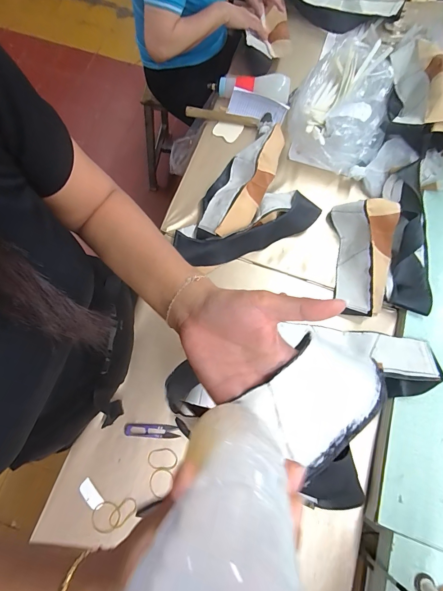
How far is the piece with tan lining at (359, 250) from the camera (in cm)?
64.8
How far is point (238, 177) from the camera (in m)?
0.677
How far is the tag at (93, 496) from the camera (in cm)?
55.1
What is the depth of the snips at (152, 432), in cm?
58.3
